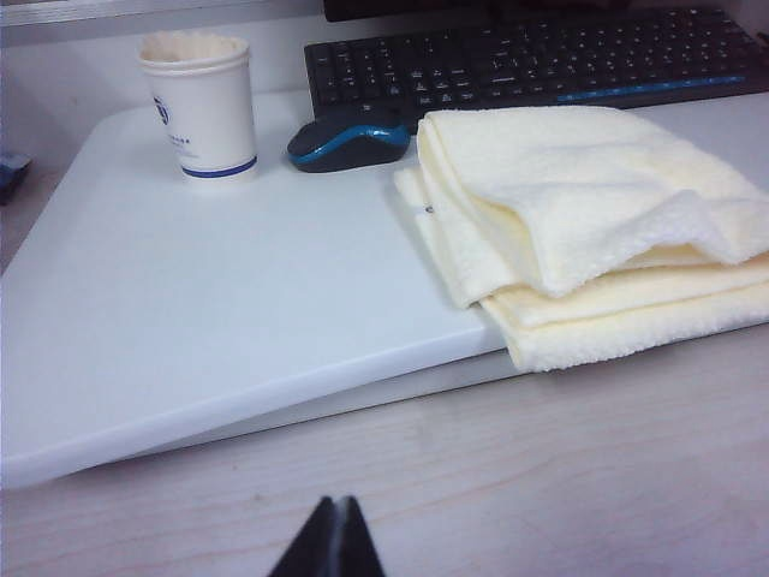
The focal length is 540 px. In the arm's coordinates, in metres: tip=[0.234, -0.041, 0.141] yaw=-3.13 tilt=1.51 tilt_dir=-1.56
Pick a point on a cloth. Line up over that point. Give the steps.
Cloth: at (589, 215)
Where the gripper would land: below the image
Error right in the image ≈ 0.100 m
Error up in the image ≈ 0.183 m
Image right, in the arm's axes = (cos(yaw), sin(yaw)) = (cos(-3.13), sin(-3.13)) = (-1.000, -0.012)
Image up, in the arm's axes = (-sin(yaw), cos(yaw)) = (0.012, -1.000)
Move = error right · image right + error up · image up = 0.100 · (-1.000, -0.012) + 0.183 · (0.012, -1.000) = (-0.098, -0.184) m
Goal = tip + move = (0.234, -0.041) + (-0.098, -0.184) = (0.136, -0.225) m
Distance to move = √((-0.098)² + (-0.184)²) = 0.208 m
Already lined up (within 0.02 m)? 0.208 ≥ 0.02, so no
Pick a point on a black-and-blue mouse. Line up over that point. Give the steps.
Black-and-blue mouse: at (349, 140)
Where the gripper would land: below the image
Error right in the image ≈ -0.029 m
Error up in the image ≈ 0.337 m
Image right, in the arm's axes = (cos(yaw), sin(yaw)) = (cos(-3.13), sin(-3.13)) = (-1.000, -0.012)
Image up, in the arm's axes = (-sin(yaw), cos(yaw)) = (0.012, -1.000)
Move = error right · image right + error up · image up = -0.029 · (-1.000, -0.012) + 0.337 · (0.012, -1.000) = (0.033, -0.337) m
Goal = tip + move = (0.234, -0.041) + (0.033, -0.337) = (0.267, -0.378) m
Distance to move = √(0.033² + (-0.337)²) = 0.339 m
Already lined up (within 0.02 m)? 0.339 ≥ 0.02, so no
